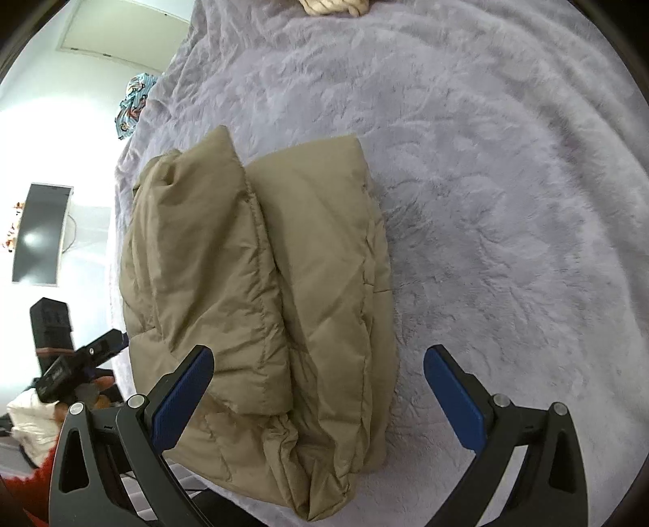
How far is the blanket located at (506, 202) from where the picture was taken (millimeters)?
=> Close to 116 millimeters.
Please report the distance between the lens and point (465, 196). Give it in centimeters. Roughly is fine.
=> Approximately 13 centimeters.
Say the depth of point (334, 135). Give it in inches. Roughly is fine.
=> The depth is 7 inches.
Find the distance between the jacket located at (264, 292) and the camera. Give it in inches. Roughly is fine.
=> Close to 5 inches.
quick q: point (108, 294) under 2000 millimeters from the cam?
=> yes
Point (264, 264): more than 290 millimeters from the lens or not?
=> no
